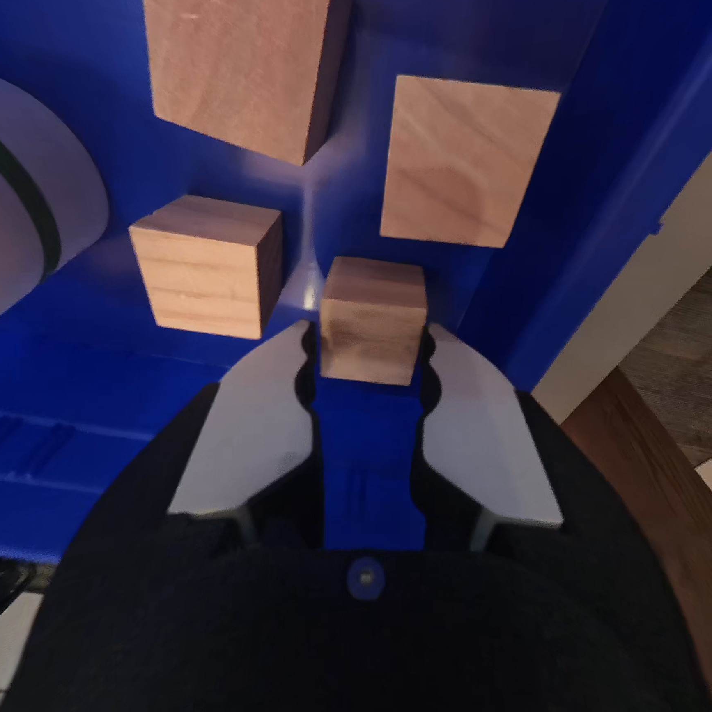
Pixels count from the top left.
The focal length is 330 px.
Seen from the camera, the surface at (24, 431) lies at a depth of sixteen centimetres.
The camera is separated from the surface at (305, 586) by five centimetres.
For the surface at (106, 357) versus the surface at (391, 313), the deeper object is the surface at (106, 357).
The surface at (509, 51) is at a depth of ten centimetres.
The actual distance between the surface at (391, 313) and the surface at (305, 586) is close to nine centimetres.
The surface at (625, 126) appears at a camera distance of eight centimetres.
